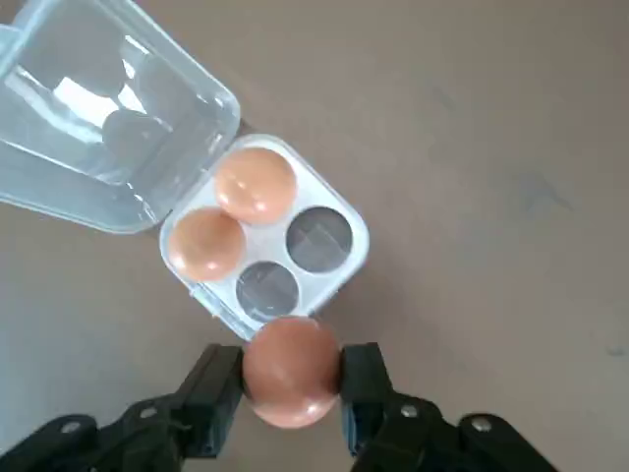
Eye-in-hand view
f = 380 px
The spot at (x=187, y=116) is 3.6 cm above the table.
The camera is 25.4 cm above the table.
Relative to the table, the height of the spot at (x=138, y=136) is 4.3 cm.
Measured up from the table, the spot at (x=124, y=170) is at 4.0 cm.
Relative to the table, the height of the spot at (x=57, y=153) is 6.9 cm.
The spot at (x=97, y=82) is 7.7 cm above the table.
